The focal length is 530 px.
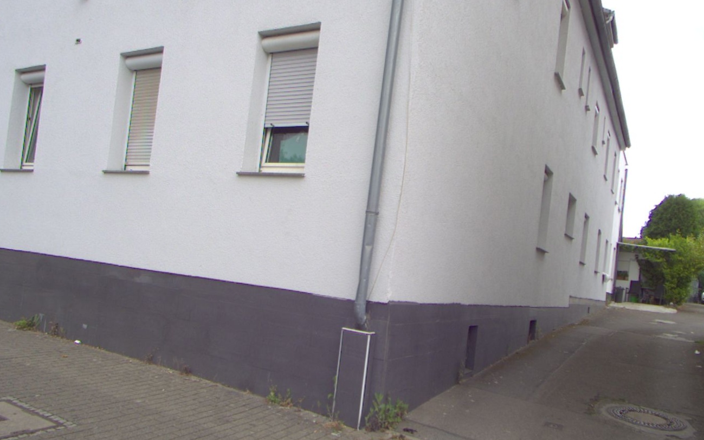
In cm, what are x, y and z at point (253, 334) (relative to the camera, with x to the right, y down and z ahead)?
(-96, 108, 521)

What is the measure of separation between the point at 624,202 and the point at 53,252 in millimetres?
23752

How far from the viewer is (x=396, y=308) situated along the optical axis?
458 cm

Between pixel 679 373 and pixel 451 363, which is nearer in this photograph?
pixel 451 363

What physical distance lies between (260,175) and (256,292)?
1.12 metres

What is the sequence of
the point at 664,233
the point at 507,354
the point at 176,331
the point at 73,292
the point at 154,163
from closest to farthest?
the point at 176,331, the point at 154,163, the point at 73,292, the point at 507,354, the point at 664,233

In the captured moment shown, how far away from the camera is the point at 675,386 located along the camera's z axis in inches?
276

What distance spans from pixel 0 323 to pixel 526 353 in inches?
303

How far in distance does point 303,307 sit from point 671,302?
2360 centimetres

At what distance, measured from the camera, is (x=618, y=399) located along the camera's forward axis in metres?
6.17

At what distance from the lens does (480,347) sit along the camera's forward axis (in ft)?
22.0

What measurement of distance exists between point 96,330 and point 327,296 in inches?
131

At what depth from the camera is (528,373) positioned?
23.1 ft

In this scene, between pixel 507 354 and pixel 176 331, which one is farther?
pixel 507 354

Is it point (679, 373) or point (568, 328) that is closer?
point (679, 373)

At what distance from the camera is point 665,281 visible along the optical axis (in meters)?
23.8

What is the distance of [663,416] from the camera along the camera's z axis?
5.65 metres

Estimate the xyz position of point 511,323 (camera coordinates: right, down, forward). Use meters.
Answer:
(2.44, 1.52, 8.01)

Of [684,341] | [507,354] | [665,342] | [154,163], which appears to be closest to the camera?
[154,163]

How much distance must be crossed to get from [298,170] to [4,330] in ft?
15.3

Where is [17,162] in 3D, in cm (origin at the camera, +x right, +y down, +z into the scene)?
(-492, -80, 810)

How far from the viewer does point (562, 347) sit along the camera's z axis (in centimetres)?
927

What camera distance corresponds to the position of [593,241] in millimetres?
15365
